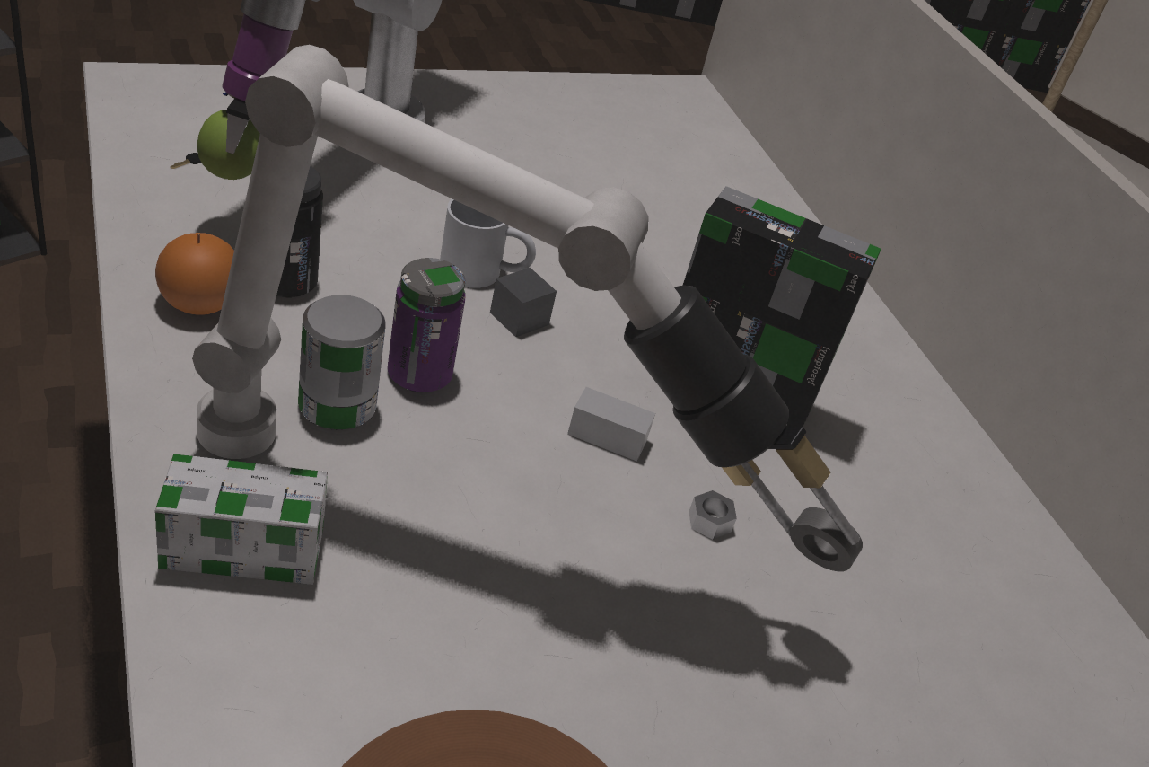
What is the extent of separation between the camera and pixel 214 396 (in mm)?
1051

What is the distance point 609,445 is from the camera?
1.168 metres

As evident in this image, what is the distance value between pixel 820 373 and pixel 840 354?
198 millimetres

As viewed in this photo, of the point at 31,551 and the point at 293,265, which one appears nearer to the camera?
the point at 293,265

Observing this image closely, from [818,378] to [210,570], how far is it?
0.602 metres

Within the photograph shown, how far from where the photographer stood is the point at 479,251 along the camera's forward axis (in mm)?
1295

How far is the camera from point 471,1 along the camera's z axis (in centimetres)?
363.5

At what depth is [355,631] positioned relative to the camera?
3.139ft

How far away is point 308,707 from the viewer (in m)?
0.898

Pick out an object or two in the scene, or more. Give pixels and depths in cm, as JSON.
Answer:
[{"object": "box", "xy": [241, 519], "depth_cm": 92.9}, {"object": "key", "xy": [188, 159], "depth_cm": 140.3}]

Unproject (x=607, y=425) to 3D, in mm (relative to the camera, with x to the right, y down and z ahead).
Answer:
(32, 40, 1154)

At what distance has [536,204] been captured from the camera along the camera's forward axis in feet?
2.749

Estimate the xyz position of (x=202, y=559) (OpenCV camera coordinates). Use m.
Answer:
(-0.300, 0.142, 0.959)

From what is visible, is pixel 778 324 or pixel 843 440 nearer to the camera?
pixel 778 324

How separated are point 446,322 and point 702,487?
0.965 feet

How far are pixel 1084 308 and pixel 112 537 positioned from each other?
146.4 cm

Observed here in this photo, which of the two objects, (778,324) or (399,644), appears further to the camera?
(778,324)

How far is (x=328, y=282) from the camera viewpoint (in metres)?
1.285
